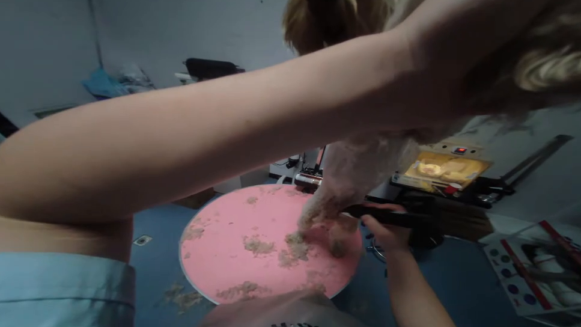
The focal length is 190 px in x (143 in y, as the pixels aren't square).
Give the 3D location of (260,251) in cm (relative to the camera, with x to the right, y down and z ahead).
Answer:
(-11.0, 42.7, 63.8)

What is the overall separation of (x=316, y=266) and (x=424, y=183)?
1.06 m

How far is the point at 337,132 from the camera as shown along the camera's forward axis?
4.08 inches

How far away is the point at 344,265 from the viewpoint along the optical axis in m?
0.61

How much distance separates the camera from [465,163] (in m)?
1.20

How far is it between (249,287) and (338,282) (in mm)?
286

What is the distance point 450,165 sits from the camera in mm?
1252

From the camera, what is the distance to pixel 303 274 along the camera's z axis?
57.3 cm

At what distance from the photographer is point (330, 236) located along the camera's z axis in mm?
667

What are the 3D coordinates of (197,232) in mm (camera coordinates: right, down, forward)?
(-375, 367, 726)

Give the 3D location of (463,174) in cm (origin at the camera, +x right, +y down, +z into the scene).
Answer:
(116.2, 10.4, 121.7)

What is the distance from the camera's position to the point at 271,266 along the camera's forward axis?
1.950 feet

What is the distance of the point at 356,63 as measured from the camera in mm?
86

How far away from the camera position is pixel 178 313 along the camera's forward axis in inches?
39.84
